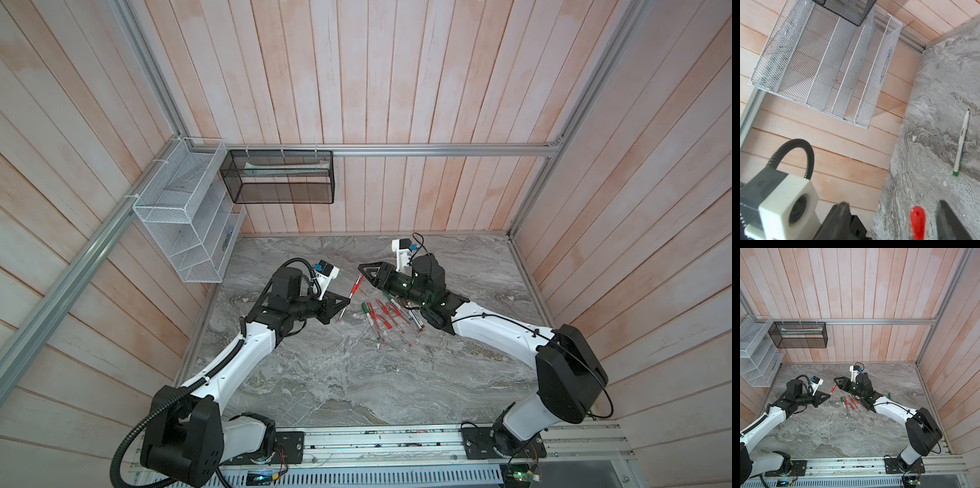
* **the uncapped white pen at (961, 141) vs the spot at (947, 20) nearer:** The uncapped white pen at (961, 141)
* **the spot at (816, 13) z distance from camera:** 588 mm
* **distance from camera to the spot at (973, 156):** 344 mm
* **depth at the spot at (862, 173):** 697 mm
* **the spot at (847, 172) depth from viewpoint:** 684 mm
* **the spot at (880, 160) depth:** 712 mm
